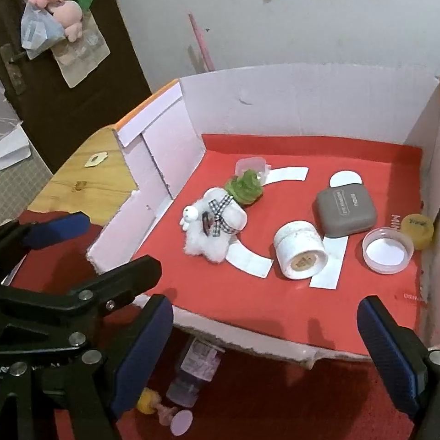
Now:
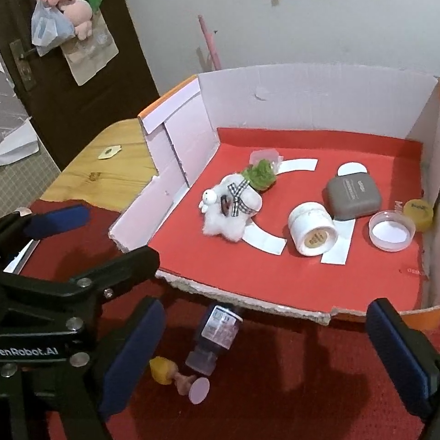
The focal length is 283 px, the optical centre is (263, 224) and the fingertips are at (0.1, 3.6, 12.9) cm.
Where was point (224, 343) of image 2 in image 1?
[204, 376]
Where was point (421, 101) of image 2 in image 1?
[421, 103]
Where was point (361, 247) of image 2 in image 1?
[354, 268]
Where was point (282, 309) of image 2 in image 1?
[264, 346]
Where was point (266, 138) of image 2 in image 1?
[253, 145]
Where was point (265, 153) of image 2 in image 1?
[252, 162]
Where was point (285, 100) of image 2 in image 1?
[273, 104]
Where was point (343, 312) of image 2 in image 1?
[330, 355]
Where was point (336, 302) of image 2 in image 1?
[325, 333]
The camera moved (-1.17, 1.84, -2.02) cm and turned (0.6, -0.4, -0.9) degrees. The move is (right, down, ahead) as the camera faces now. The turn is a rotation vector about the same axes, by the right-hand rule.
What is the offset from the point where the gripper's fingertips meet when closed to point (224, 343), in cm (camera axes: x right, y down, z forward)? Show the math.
In image 1: (204, 376)
Lens distortion: too large to triangulate
Estimated depth ≈ 18.3 cm
Right of the camera ≈ -2.7 cm
Down from the camera ≈ 8.3 cm
From the fingertips = (right, down, depth) - fingertips = (-2.7, 8.3, 18.3) - (0.1, 3.6, 12.9) = (-2.8, 4.7, 5.4) cm
Would the fingertips close on that exact spot? no
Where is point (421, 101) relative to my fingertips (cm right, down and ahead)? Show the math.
In image 1: (421, 103)
Lens distortion: too large to triangulate
Estimated depth ≈ 23.5 cm
Right of the camera ≈ 16.0 cm
Down from the camera ≈ -12.3 cm
From the fingertips = (right, down, depth) - fingertips = (16.0, -12.3, 23.5) - (0.1, 3.6, 12.9) = (15.9, -15.9, 10.6) cm
Would the fingertips close on that exact spot? no
